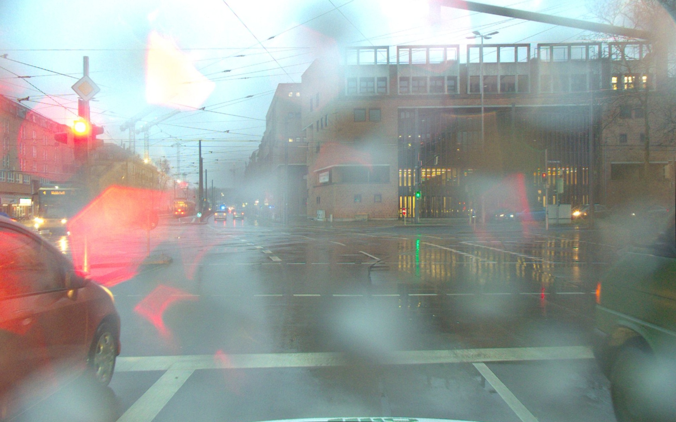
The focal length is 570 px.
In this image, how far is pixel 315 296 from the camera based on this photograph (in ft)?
32.0

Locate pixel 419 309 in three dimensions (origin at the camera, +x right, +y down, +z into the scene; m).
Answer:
(1.13, 1.46, 8.51)

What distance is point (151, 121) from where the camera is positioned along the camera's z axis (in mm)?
12668

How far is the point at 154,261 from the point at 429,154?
54.4 meters

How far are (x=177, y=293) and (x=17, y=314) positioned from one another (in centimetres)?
642

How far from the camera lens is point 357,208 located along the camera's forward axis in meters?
68.7

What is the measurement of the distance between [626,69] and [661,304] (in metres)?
14.1

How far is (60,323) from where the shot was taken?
3.86 m

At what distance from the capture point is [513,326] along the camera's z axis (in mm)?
7307

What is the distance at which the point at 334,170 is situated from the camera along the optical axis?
70.3 meters

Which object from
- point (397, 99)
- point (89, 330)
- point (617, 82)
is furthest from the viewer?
point (397, 99)

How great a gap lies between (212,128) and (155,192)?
1.87 metres

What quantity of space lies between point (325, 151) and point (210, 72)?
199 feet

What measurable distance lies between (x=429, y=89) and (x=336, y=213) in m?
18.2

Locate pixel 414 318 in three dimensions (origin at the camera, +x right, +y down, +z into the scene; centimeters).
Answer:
(99, 148, 791)

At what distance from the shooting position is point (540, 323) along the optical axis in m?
7.54

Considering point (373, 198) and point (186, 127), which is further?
point (373, 198)

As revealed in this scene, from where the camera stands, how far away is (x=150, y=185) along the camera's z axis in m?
12.7

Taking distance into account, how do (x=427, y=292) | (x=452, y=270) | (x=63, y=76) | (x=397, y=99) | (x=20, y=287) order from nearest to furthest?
(x=20, y=287) → (x=427, y=292) → (x=63, y=76) → (x=452, y=270) → (x=397, y=99)

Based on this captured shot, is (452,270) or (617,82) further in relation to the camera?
(452,270)

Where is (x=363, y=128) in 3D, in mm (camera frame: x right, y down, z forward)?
(2396, -9079, 68669)

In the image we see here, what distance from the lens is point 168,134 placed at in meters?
12.8

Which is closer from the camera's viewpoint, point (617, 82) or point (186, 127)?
point (186, 127)
